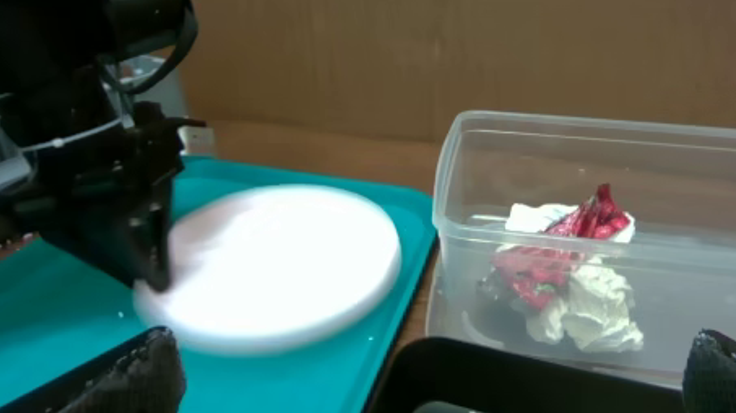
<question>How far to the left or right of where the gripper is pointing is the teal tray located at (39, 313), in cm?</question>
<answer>26.8 cm left</answer>
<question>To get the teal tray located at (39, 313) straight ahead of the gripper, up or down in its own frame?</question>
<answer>down</answer>
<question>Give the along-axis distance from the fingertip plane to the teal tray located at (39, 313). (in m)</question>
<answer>0.207 m</answer>
